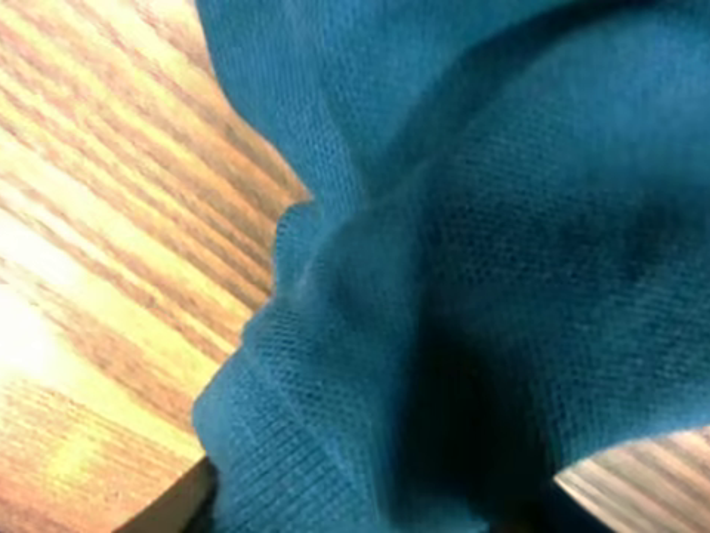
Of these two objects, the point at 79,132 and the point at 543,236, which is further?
the point at 79,132

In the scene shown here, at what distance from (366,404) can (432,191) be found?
35mm

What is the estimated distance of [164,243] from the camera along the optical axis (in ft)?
0.363

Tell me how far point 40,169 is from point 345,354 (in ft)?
0.267

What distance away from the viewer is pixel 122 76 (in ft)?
0.309

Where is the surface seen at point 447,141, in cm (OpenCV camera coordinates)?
(1.6, -2.1, 8.1)

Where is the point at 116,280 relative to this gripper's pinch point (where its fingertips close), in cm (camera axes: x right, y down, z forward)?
(-6.0, -3.1, 2.2)

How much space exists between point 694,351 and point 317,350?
0.192 ft

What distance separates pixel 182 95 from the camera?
95 millimetres

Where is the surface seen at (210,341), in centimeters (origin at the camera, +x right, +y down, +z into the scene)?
(-3.6, 1.9, 12.3)

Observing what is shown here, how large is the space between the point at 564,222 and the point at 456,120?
0.082ft

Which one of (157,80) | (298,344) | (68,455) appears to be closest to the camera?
(298,344)

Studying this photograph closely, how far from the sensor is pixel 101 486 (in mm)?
154

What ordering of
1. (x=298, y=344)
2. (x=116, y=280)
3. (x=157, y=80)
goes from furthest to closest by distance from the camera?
(x=116, y=280)
(x=157, y=80)
(x=298, y=344)

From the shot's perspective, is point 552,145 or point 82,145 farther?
point 82,145

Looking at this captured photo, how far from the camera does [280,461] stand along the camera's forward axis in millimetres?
67

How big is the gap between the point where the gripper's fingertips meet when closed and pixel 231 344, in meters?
0.046

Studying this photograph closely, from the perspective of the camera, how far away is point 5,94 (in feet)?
0.321

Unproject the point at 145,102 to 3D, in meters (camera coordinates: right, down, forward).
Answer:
(-0.041, -0.032, 0.096)

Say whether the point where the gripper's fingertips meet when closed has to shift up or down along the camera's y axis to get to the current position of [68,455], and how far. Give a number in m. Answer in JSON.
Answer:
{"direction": "down", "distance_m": 0.024}

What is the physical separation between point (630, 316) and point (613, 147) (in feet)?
0.091

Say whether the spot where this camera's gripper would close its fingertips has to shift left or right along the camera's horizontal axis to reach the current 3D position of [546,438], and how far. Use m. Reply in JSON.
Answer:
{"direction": "right", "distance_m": 0.026}

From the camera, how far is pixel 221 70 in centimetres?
8.9

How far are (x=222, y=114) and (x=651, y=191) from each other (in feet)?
0.261

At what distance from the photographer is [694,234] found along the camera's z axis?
7.5cm

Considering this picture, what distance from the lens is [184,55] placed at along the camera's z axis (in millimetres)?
91

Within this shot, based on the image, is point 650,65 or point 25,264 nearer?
point 650,65
